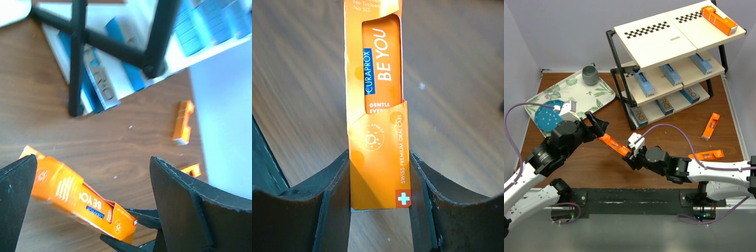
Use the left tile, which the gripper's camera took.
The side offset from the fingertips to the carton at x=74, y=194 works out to 0.9 in left.
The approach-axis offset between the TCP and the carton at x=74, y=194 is 0.4 in.
